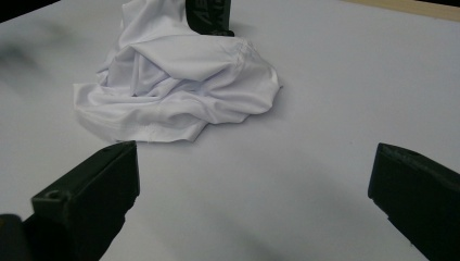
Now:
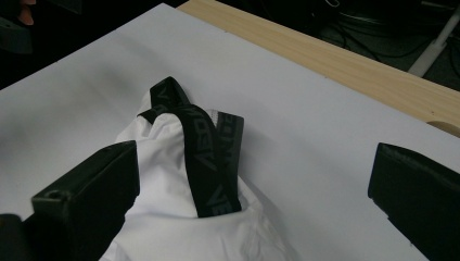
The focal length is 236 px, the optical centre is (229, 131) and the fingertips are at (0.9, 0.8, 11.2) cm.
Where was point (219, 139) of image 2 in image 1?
[213, 7]
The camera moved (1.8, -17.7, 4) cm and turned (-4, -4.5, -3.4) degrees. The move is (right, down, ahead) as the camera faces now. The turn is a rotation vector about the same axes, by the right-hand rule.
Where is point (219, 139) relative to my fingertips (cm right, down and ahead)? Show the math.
In image 1: (213, 7)
Lens distortion: small
Without the rotation = (213, 7) rotated by (4, 4.5, 3.4) degrees = (239, -15)
Disparity in y = -15 - 139 = -154 px
Pixels from centre = -15 - 131 = -146 px
Depth = (focal length * move down - pixels from centre * move ahead) / disparity = (236 * (-17.7) - (-146) * 4) / (-154) = (-4177.2 - (-584)) / (-154) = -3593.2 / (-154) = 23.3 cm
Right of the camera = (x - centre x) * depth / focal length = (219 - 229) * 23.3 / 236 = -1.0 cm
Down from the camera = (y - centre y) * depth / focal length = (139 - 131) * 23.3 / 236 = 0.8 cm
Offset = (right, down, depth) - fingertips = (-1.0, 0.8, 23.3) - (0.9, 0.8, 11.2) = (-1.9, 0.0, 12.1) cm
Would the fingertips close on that exact spot? no
